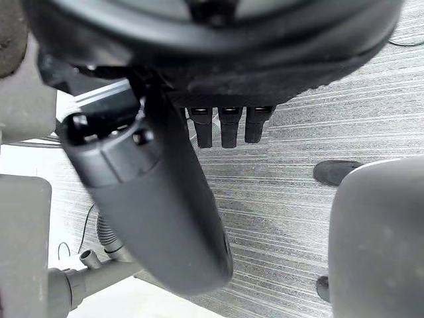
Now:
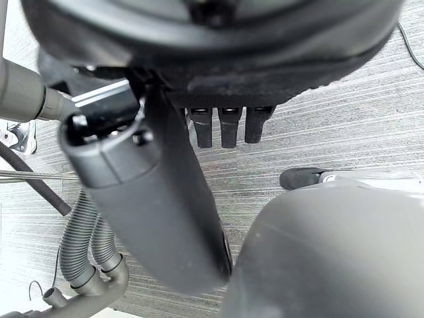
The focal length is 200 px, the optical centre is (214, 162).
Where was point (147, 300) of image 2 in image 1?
hidden
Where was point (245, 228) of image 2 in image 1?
[269, 216]
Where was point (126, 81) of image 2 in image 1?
on the gripper
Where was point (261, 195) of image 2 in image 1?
[290, 185]
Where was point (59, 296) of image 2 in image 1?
[94, 258]
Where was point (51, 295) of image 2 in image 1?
[87, 256]
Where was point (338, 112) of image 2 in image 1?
[390, 103]
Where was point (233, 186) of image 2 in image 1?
[261, 173]
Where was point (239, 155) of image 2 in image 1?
[271, 141]
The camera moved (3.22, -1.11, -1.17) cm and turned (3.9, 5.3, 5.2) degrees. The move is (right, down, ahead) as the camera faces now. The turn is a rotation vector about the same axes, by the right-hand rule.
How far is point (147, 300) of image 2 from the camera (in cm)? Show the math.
Same point in image 1: hidden, so can't triangulate
Depth by eye ≈ 75.4 cm
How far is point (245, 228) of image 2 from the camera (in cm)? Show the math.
Same point in image 1: (269, 216)
Lens distortion: small
Without the rotation = (269, 216) rotated by (-3.9, -5.3, -5.2) degrees = (256, 225)
Shift in x = 256 - 245 = 11 px
Pixels from centre = 256 - 214 = 42 px
Depth = (focal length · move right - pixels from centre · move ahead) / shift = (200 · 3.22 - 42 · (-1.17)) / 11 = (644 - (-49.14)) / 11 = 693.14 / 11 = 63.0 cm
